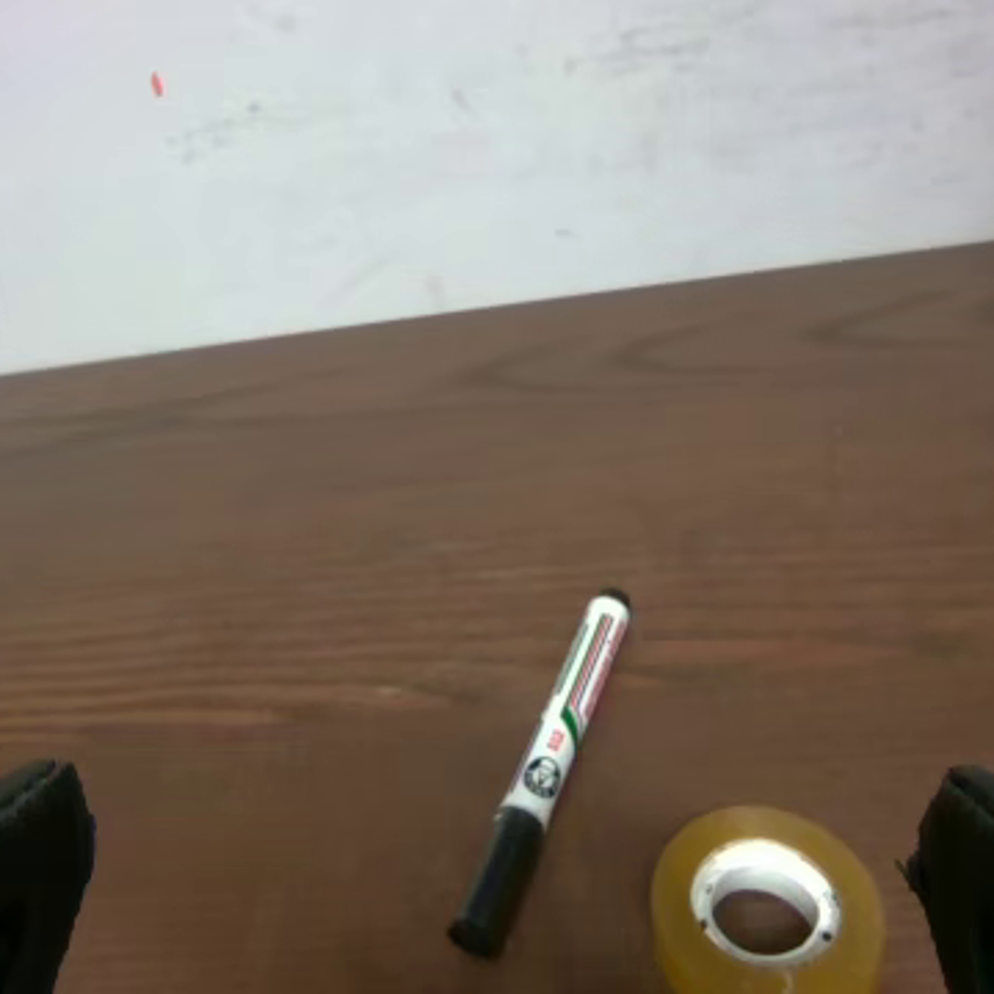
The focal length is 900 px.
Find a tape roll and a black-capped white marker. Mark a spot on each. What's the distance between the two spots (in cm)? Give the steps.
Tape roll: pixel (749, 851), depth ≈ 23.2 cm
Black-capped white marker: pixel (523, 818), depth ≈ 25.8 cm
Gap across the image ≈ 5.8 cm
Depth gap = 25.8 - 23.2 = 2.6 cm
Distance = √(gap across the image² + depth gap²) = √(5.8² + 2.6²) = 6.4 cm
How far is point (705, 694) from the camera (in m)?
0.304
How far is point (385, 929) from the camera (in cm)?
25.0
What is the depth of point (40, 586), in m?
0.415
